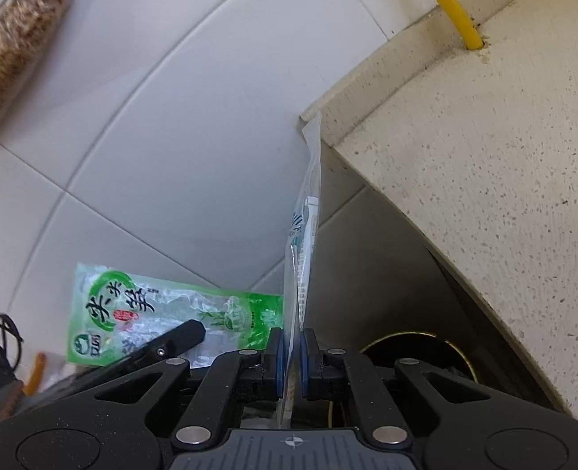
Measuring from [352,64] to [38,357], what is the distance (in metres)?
0.553

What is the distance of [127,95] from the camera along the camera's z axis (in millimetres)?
250

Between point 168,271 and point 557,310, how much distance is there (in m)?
0.364

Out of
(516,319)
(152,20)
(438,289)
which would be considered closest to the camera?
(516,319)

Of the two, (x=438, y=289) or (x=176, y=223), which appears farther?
(x=438, y=289)

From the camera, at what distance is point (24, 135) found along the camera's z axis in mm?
231

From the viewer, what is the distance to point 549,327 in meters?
0.115

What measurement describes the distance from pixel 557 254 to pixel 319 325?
1.300 ft

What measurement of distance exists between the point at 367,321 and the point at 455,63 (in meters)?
0.401

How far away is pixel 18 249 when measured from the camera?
0.286 metres

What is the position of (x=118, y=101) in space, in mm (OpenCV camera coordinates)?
(-150, -120, 251)

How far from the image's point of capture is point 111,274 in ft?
0.684

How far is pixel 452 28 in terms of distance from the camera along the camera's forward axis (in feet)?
0.871

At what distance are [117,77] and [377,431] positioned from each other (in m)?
0.304

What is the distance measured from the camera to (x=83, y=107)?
9.49 inches

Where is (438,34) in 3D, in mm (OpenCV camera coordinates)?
(150, -208, 269)

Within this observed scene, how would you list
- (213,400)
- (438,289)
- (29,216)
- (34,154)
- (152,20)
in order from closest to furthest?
(213,400), (152,20), (34,154), (29,216), (438,289)

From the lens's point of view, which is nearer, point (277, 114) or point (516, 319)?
point (516, 319)

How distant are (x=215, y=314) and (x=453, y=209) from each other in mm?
181

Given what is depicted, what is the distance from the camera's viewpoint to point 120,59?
0.231 meters

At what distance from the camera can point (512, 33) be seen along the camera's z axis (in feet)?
0.749

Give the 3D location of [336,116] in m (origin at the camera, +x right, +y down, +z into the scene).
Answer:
(0.044, -0.113, 0.300)

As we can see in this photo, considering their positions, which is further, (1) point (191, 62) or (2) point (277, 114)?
(2) point (277, 114)
